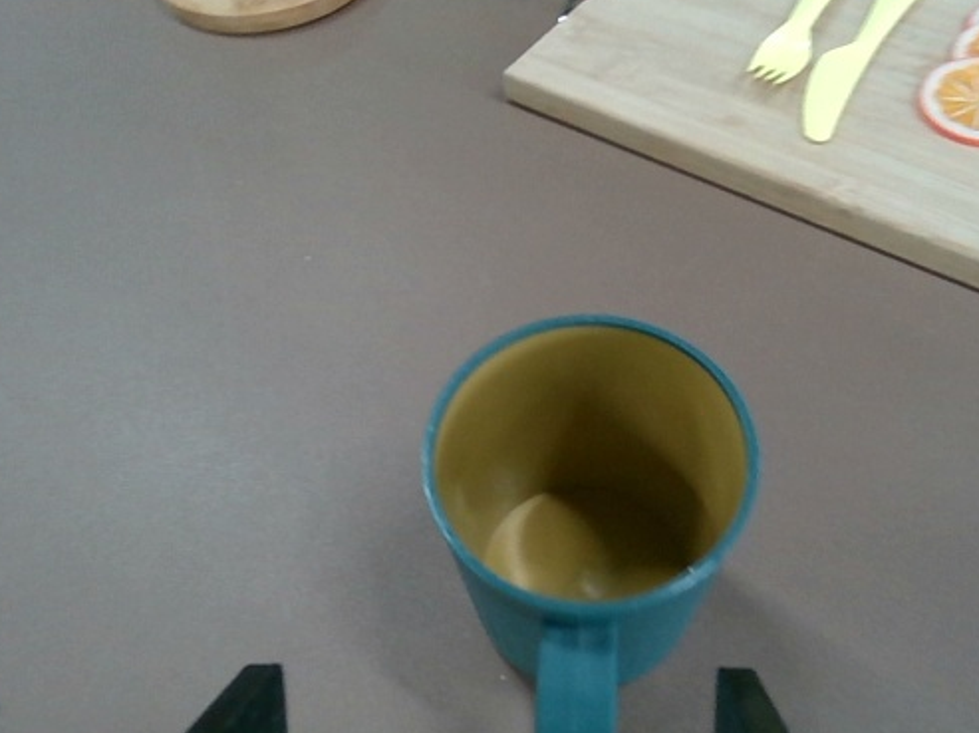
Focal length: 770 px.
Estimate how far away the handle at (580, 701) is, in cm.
17.5
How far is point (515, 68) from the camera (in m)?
0.403
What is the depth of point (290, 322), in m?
0.336
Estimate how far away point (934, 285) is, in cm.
33.9
